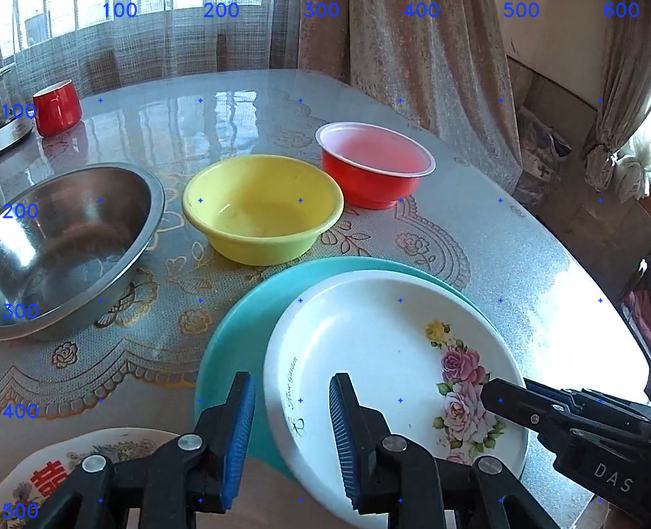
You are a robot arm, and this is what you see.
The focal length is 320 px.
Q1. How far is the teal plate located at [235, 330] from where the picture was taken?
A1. Approx. 0.175 metres

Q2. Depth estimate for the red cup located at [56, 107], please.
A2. Approx. 0.343 metres

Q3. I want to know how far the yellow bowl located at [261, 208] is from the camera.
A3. Approx. 0.272 metres

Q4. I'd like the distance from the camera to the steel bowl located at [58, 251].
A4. Approx. 0.200 metres

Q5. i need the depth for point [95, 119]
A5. Approx. 0.424 metres

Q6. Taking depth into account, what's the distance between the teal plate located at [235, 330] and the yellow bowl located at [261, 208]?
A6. Approx. 0.130 metres

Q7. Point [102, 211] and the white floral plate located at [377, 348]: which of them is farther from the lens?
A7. Point [102, 211]

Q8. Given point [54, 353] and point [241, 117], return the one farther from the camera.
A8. Point [241, 117]

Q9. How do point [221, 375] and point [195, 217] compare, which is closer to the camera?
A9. Point [221, 375]

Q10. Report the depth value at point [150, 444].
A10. Approx. 0.099 metres

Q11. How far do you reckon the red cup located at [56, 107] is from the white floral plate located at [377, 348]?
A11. Approx. 0.587 metres

